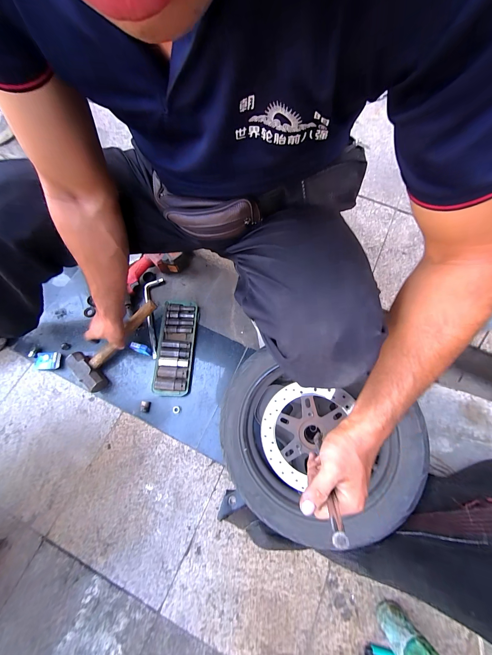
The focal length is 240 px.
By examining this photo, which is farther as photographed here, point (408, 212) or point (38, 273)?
point (408, 212)

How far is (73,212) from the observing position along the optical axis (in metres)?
0.363

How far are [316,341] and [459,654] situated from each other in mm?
806

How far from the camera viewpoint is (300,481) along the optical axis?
1.579 ft

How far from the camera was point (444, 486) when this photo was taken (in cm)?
41.7

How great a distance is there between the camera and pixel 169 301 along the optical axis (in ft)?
2.399

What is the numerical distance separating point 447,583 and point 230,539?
412 millimetres

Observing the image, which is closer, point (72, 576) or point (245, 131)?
point (245, 131)

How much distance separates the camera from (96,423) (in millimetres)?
630

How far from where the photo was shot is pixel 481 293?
247mm

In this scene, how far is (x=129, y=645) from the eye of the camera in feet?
1.601

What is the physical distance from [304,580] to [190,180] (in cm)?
80.9

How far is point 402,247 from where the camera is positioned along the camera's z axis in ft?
2.100

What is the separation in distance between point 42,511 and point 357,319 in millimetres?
794

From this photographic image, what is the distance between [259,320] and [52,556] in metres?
0.719

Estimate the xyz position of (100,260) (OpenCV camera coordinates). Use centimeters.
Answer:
(-25.6, -11.8, 42.6)

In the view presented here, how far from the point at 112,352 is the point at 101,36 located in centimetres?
63.1

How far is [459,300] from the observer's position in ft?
0.839

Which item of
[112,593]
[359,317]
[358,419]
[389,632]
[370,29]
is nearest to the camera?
[370,29]

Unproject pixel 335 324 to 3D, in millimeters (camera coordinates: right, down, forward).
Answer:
(79, -2, 213)

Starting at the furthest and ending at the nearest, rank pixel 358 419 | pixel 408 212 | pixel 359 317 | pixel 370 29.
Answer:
pixel 408 212 → pixel 358 419 → pixel 359 317 → pixel 370 29

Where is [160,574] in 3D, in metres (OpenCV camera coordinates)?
(-0.187, 0.537, 0.527)

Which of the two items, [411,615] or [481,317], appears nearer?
[481,317]
